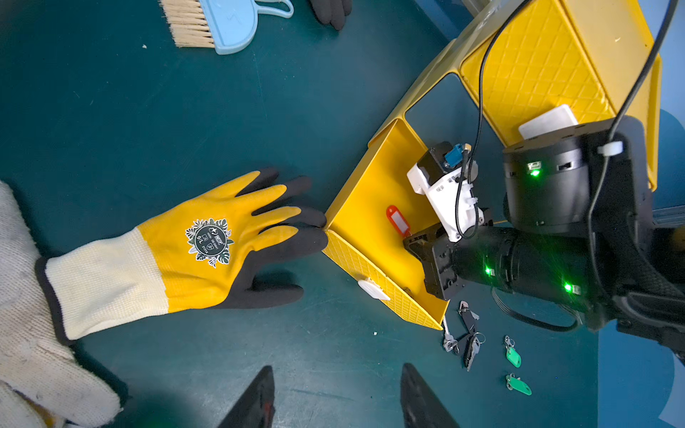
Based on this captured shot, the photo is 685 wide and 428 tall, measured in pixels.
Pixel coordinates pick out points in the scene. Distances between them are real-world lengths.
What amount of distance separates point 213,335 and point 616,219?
31.2 cm

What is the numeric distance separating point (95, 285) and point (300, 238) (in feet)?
0.542

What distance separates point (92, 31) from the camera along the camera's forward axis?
0.733 ft

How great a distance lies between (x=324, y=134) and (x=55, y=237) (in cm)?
27.4

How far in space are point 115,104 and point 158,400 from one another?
25.7cm

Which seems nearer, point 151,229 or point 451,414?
point 151,229

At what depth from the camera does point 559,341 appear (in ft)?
1.666

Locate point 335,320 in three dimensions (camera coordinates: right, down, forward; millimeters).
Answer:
(-3, 105, 291)

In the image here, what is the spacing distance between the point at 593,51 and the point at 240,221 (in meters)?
0.302

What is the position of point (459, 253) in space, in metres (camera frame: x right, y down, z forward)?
(0.123, 0.025, 0.242)

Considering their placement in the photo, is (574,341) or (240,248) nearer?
(240,248)

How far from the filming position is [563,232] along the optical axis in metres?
0.155

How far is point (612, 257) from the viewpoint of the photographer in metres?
0.142

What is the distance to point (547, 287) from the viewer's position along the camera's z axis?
0.558 feet

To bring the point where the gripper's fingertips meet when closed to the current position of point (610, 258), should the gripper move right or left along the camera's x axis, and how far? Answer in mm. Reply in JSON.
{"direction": "right", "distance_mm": 164}

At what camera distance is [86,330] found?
0.185m

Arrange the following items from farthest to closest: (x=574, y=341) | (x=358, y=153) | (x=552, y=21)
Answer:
(x=574, y=341), (x=358, y=153), (x=552, y=21)

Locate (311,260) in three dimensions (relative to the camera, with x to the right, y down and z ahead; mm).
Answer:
(-32, 38, 288)

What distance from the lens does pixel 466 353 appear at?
377 mm

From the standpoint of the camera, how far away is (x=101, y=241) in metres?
0.193

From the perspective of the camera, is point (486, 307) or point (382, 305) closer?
point (382, 305)

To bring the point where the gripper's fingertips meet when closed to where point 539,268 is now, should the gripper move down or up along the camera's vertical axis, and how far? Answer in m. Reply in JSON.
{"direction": "up", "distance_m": 0.023}

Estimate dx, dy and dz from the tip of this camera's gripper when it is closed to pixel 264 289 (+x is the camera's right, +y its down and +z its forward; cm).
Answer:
(-7.4, 0.8, 14.6)

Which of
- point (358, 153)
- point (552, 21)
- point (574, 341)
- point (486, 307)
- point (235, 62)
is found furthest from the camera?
point (574, 341)

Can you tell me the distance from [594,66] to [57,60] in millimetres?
432

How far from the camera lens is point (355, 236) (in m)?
0.315

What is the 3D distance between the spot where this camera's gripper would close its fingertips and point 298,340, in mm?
191
